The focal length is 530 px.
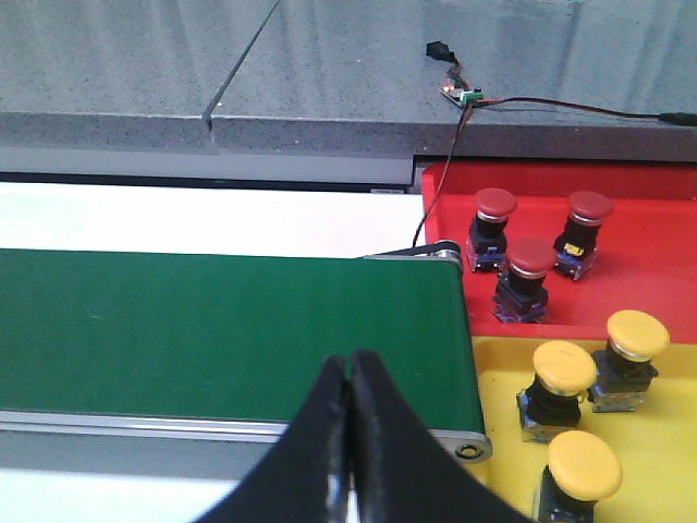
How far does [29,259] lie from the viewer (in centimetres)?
43.3

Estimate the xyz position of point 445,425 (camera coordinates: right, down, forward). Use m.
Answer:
(0.059, 0.103, 0.315)

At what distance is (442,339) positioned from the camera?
36.4 cm

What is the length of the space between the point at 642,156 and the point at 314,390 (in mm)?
567

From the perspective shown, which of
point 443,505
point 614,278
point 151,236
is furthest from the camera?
point 151,236

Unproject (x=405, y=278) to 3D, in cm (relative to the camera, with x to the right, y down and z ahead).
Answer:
(4.6, 2.2, 41.0)

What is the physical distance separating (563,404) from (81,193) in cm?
55.4

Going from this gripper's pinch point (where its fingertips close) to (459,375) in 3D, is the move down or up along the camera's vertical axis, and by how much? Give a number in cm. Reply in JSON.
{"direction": "down", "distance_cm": 4.8}

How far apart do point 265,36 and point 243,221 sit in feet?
1.030

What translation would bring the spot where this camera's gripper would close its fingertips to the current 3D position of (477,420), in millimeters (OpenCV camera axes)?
(75, 69, 202)

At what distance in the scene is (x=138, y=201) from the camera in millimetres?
617

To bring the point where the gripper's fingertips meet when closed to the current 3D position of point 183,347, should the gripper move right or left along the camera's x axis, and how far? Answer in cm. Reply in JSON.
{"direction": "left", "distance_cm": 11.2}

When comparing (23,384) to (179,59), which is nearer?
(23,384)

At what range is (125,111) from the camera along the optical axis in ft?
1.881

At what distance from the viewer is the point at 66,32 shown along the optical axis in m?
0.770

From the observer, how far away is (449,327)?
1.222 feet

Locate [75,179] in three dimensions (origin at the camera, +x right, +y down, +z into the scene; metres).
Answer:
(-0.322, -0.083, 0.646)

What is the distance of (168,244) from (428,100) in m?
0.318

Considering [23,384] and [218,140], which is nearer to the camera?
[23,384]

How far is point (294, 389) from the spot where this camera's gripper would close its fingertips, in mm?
229

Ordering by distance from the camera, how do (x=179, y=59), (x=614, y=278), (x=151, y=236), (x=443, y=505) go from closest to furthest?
(x=443, y=505) < (x=614, y=278) < (x=151, y=236) < (x=179, y=59)

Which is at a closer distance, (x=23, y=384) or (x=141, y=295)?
(x=23, y=384)

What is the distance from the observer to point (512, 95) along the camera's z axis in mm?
595

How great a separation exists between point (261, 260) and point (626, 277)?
1.103 ft

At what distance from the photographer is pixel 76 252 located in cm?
43.7

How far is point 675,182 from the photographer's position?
0.580m

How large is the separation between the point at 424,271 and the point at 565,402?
0.133 metres
